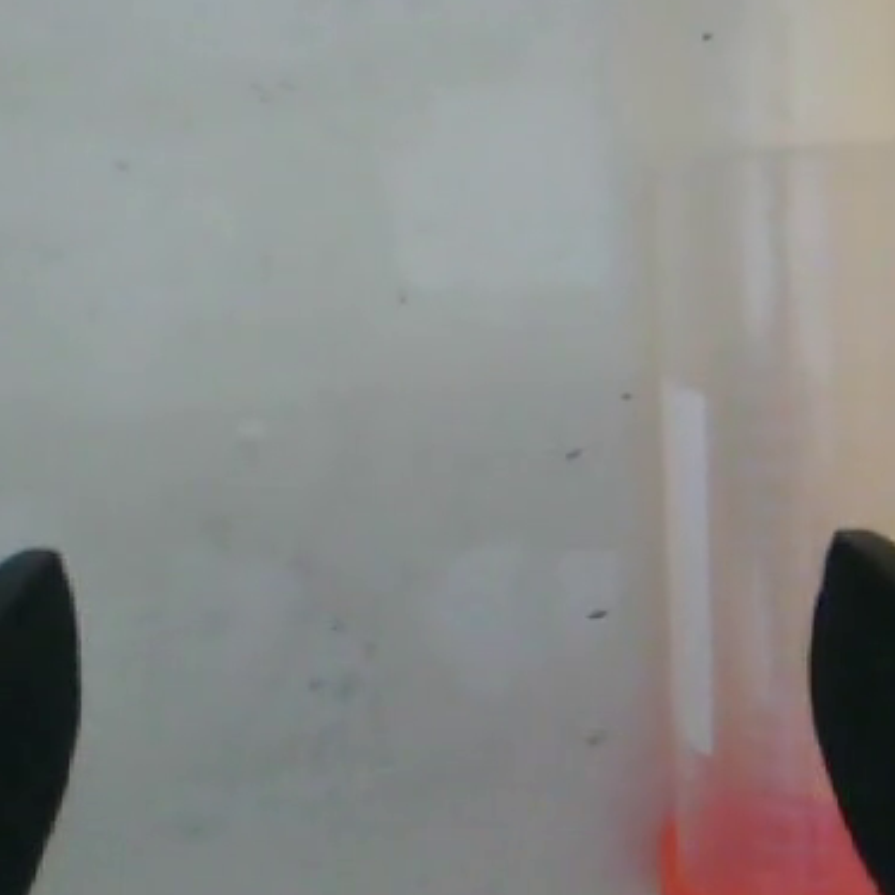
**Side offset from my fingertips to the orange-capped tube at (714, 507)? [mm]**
Right: 36 millimetres

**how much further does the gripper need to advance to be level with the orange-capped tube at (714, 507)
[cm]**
3.5 centimetres

